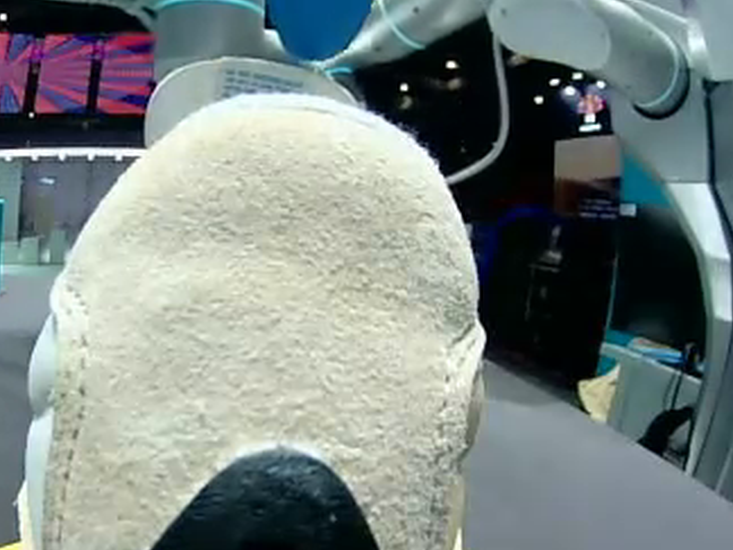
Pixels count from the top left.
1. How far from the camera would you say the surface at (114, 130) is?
Approximately 5.87 m.
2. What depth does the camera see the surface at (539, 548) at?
Its depth is about 0.17 m.
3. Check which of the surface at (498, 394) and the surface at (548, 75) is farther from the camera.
The surface at (548, 75), I'd say.
